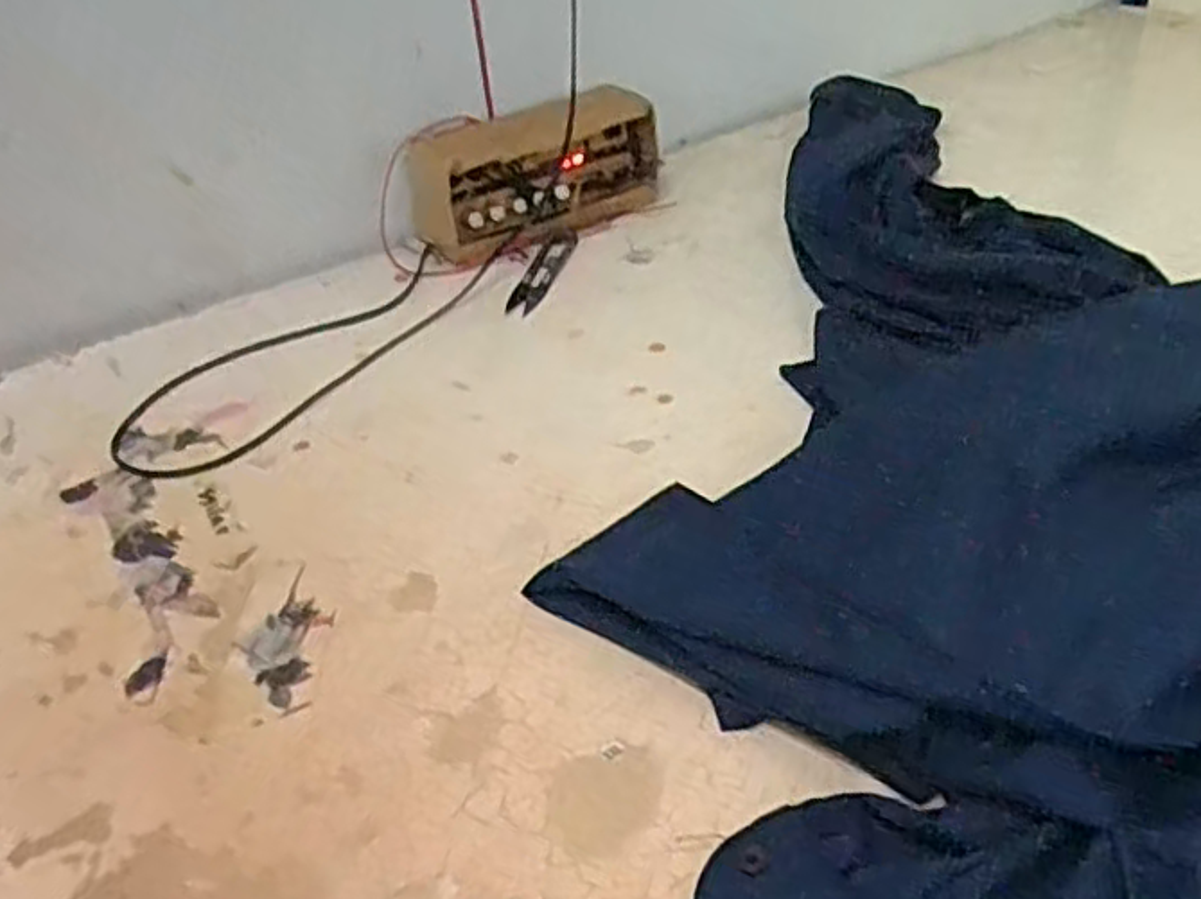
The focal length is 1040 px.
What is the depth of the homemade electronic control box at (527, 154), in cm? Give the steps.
Edge pixels: (411, 211), (658, 139)
True size ≈ 19.5 cm
Apparent size = sqrt((658 - 411)^2 + (211 - 139)^2) = 257 px
Depth = focal length * true size / apparent size = 1040 * 19.5 / 257 = 78.9 cm
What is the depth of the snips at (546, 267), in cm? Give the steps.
Edge pixels: (566, 228), (514, 312)
True size ≈ 7.0 cm
Apparent size = sqrt((566 - 514)^2 + (312 - 228)^2) = 99 px
Depth = focal length * true size / apparent size = 1040 * 7.0 / 99 = 73.5 cm
